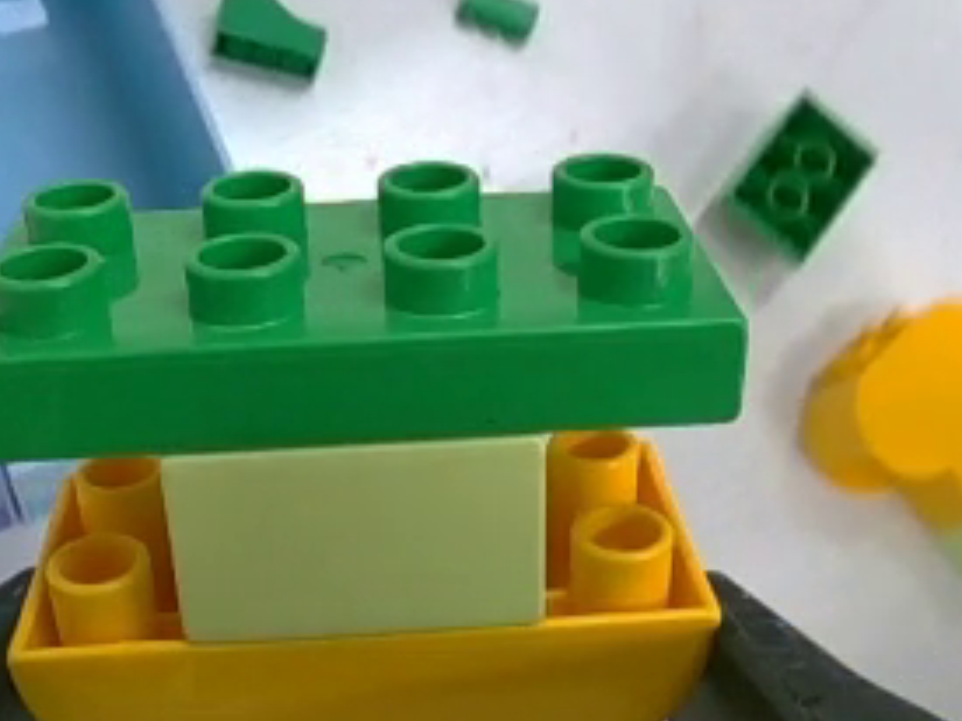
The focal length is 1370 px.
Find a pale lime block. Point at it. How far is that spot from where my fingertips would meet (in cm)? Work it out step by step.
Where the fingertips would meet: at (368, 599), depth ≈ 14.9 cm
Pale lime block: at (386, 537), depth ≈ 11.7 cm
Ahead = object depth - fingertip depth = 11.7 - 14.9 = -3.2 cm
Right of the fingertips ≈ 0.3 cm
Down from the fingertips ≈ -0.9 cm
Total distance = sqrt(ahead^2 + right^2 + down^2) = sqrt((-3.2)^2 + 0.3^2 + (-0.9)^2) = 3.3 cm
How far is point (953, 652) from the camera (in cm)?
42.1
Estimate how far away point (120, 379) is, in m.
0.11
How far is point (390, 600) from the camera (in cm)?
12.0
